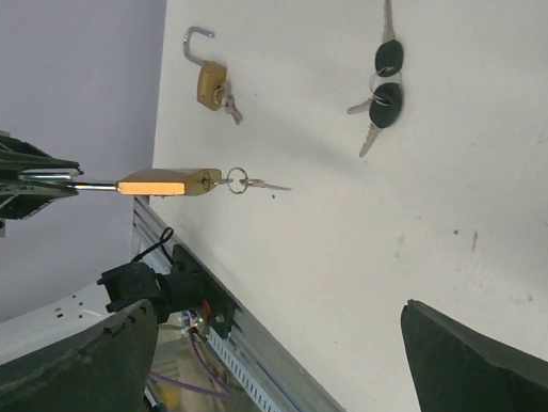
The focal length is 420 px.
Question: Suppose the brass padlock @ 163,181 and the key @ 259,185 trade spots. Would the brass padlock @ 163,181 then be the one farther left in the image?
Answer: no

Question: Moving leftward in the image from the key @ 259,185, is the gripper heading away from or toward the brass padlock @ 163,181?
Answer: toward

Question: Towing the key @ 259,185 and the brass padlock @ 163,181 away from the lens together, is the brass padlock @ 163,181 the trailing one?
Answer: yes

Question: A laser rangefinder at the camera fires one pulse that strikes both the brass padlock @ 163,181 and the key @ 259,185. Does the reflection off the brass padlock @ 163,181 come back earlier?
Answer: yes

